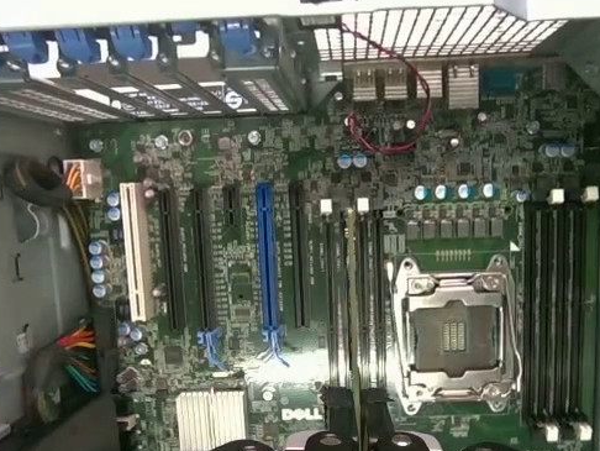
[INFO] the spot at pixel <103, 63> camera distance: 205 millimetres.
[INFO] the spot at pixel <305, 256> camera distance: 308 millimetres.
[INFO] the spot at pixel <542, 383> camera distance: 295 millimetres.
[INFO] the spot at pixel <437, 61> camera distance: 262 millimetres.
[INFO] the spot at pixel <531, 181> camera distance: 292 millimetres.
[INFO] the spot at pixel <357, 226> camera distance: 303 millimetres.
